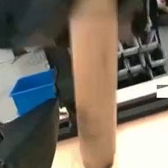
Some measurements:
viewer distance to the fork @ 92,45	9.0 cm
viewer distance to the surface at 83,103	10.1 cm
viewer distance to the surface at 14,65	474.0 cm
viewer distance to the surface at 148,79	232.2 cm
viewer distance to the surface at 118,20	9.6 cm
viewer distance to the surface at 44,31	11.3 cm
